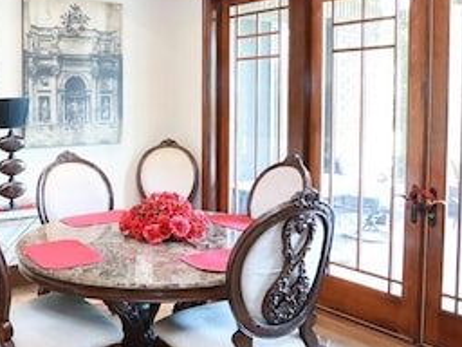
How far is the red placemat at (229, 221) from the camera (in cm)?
346.0
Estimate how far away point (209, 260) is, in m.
2.58
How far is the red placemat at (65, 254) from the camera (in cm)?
269.5
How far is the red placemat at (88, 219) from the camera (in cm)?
344.7
